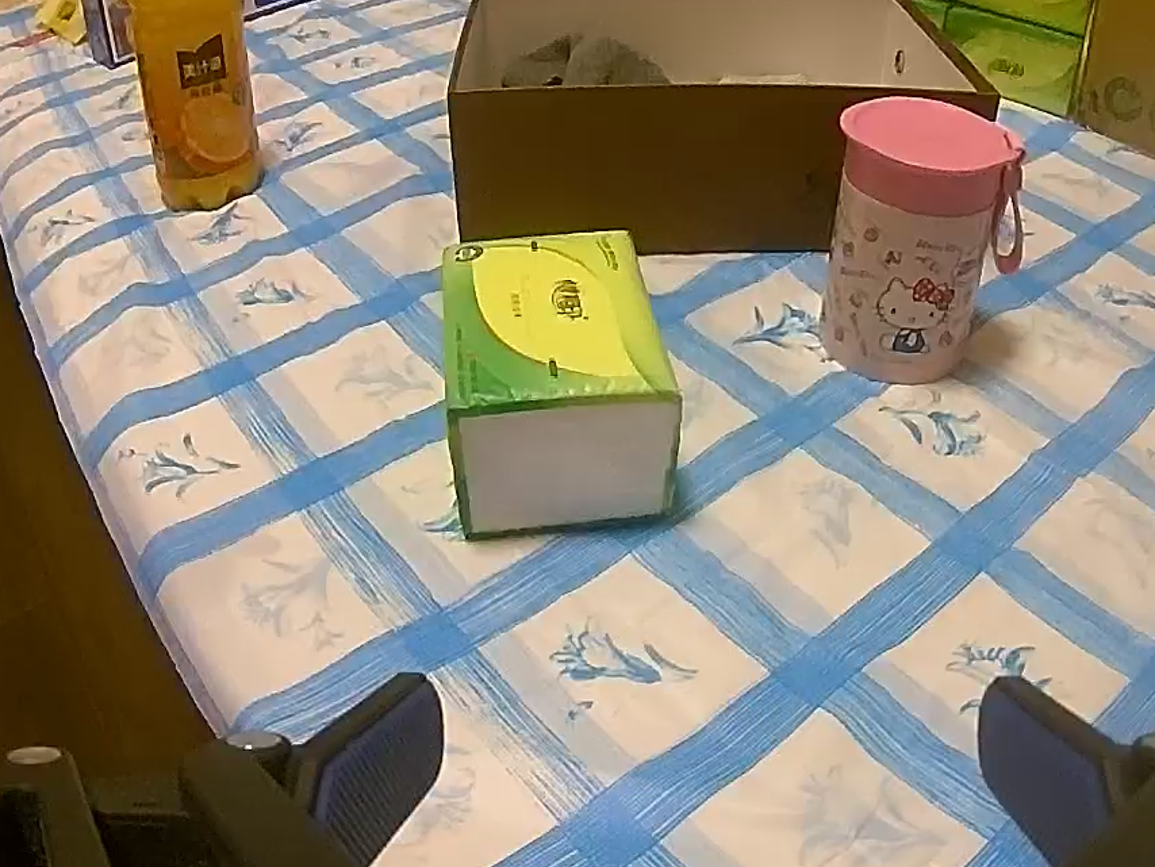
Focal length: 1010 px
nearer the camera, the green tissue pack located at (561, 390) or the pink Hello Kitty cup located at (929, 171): green tissue pack
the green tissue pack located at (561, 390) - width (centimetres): 10
